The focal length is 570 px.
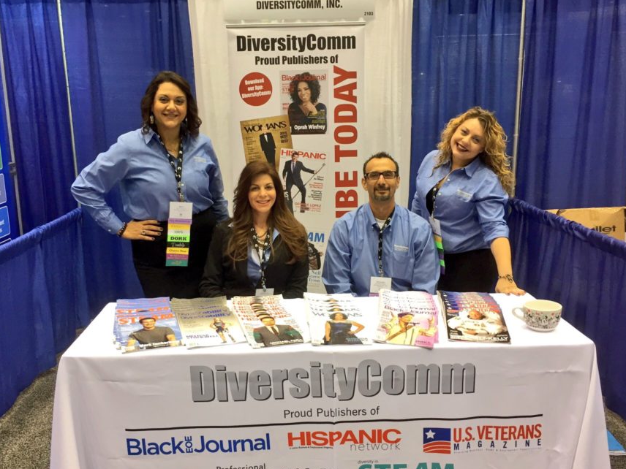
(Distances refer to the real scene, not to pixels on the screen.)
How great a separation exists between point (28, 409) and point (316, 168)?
7.31 ft

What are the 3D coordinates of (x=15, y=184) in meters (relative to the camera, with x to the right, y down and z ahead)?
(-2.00, -0.34, 3.74)

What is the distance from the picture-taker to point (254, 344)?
5.35ft

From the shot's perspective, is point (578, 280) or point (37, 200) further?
point (37, 200)

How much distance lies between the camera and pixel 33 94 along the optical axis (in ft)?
12.0

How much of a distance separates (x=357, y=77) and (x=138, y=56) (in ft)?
4.71

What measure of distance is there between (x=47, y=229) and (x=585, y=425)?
2746 millimetres

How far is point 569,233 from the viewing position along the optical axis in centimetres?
310

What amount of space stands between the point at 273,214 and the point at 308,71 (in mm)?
1721

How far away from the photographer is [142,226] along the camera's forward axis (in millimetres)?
2650

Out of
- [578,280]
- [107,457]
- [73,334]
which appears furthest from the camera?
[73,334]

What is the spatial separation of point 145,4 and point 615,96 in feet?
10.4

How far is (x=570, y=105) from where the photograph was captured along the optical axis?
3895 millimetres

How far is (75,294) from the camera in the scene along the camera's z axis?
361 cm

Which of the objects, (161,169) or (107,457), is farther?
(161,169)

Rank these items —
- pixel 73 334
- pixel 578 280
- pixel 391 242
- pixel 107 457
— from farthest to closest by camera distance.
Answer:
pixel 73 334, pixel 578 280, pixel 391 242, pixel 107 457

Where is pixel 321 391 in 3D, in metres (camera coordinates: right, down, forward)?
(0.02, 0.46, 1.65)

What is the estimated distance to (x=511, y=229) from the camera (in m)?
3.86

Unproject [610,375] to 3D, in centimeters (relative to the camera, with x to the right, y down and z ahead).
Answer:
(140, 67, 272)

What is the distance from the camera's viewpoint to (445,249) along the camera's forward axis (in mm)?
2720

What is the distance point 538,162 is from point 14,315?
3385 mm

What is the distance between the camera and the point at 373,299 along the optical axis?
202 centimetres

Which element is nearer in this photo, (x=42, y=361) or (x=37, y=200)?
(x=42, y=361)
